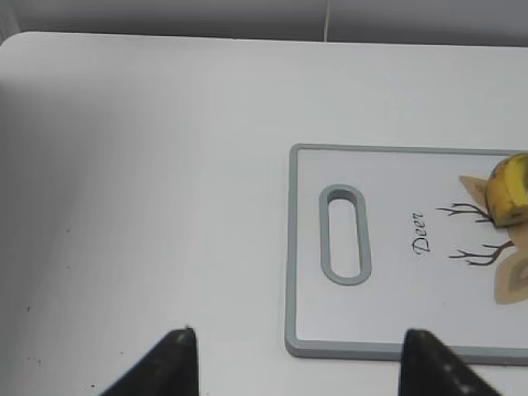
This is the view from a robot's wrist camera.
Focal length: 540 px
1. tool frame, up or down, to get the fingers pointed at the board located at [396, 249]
down
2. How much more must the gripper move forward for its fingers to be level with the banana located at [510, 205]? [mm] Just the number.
320
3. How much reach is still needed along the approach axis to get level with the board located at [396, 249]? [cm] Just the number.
31.1
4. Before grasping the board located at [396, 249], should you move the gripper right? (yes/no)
yes
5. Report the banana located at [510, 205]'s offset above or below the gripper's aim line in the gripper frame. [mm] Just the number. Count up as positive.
-66
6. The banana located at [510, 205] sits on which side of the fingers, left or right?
right
